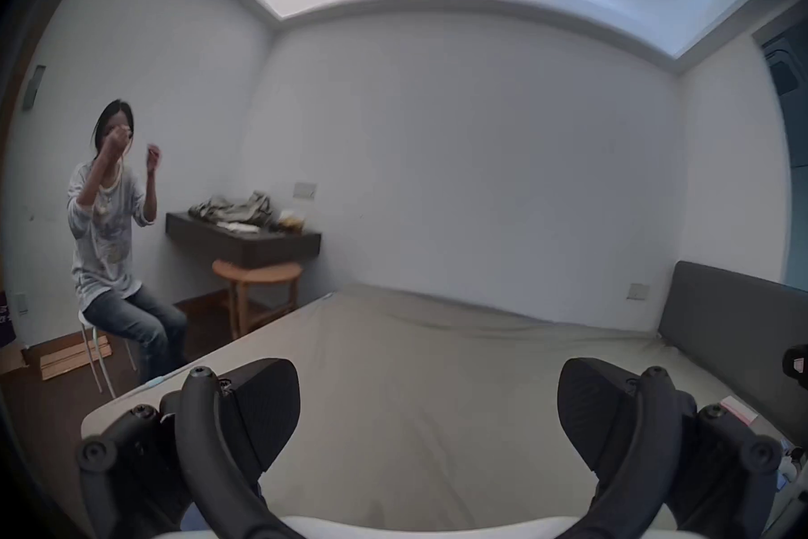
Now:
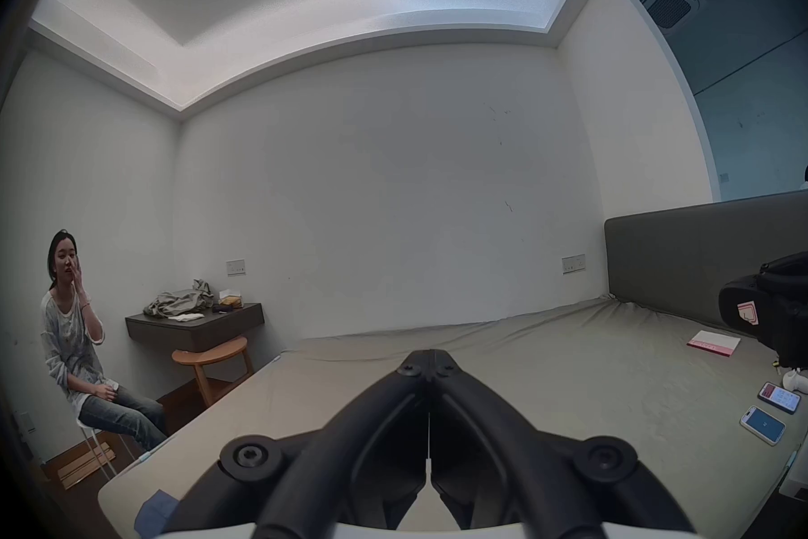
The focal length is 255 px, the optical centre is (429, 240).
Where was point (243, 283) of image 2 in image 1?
[308, 207]
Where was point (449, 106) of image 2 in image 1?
[572, 97]
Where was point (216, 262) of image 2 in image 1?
[284, 180]
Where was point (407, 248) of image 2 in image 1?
[495, 223]
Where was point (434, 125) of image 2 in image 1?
[553, 111]
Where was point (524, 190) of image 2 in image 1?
[619, 205]
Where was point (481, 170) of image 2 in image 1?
[587, 171]
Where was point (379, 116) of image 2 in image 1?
[501, 82]
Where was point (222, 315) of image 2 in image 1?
[278, 236]
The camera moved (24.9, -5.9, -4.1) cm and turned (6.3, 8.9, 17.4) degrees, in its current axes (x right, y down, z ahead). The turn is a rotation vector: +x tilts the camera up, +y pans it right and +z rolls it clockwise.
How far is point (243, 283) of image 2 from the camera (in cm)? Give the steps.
In image 1: (308, 207)
Lens distortion: too large to triangulate
Estimated depth: about 141.2 cm
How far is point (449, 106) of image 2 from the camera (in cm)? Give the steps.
In image 1: (572, 97)
Lens distortion: too large to triangulate
Estimated depth: about 144.2 cm
